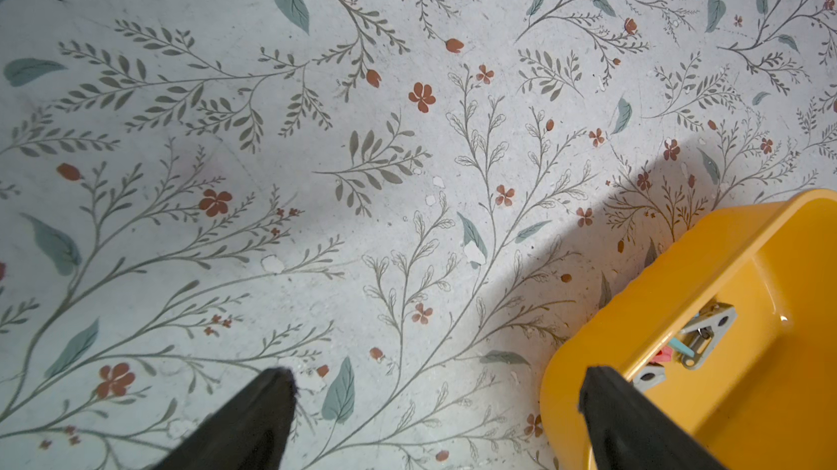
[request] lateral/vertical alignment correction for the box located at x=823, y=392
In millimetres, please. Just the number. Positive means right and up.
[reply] 287, -159
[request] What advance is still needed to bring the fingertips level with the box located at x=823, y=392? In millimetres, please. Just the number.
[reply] 107
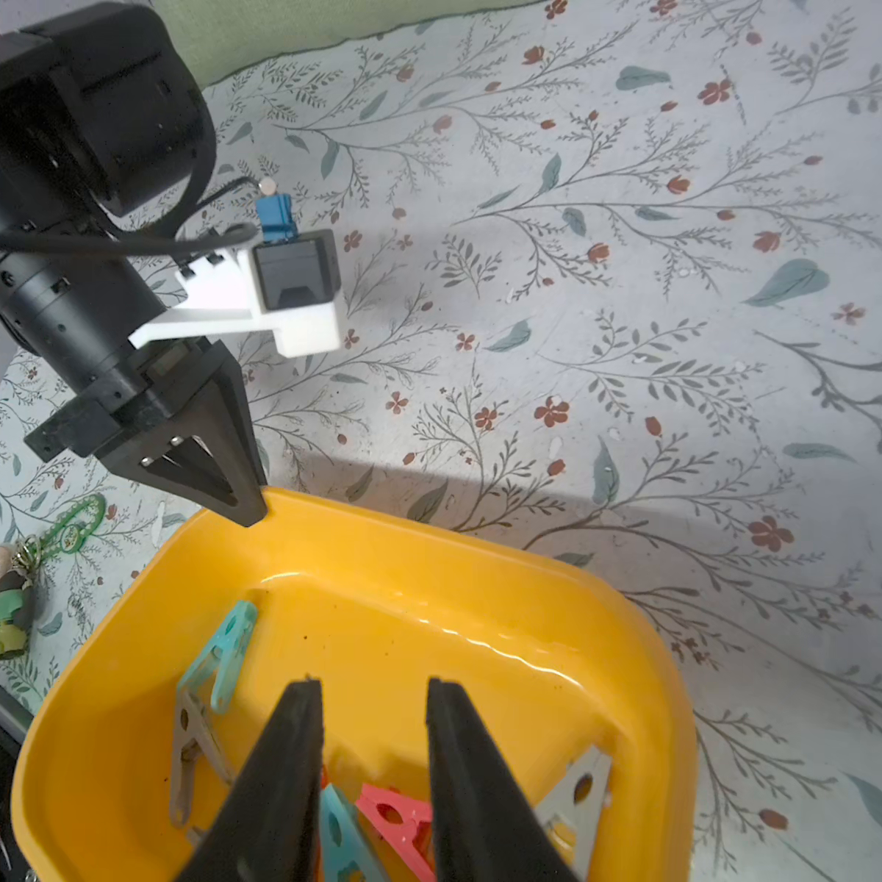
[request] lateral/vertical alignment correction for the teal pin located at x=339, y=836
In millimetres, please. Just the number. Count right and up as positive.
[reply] -16, -169
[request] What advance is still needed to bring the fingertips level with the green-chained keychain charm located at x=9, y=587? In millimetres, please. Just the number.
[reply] 231
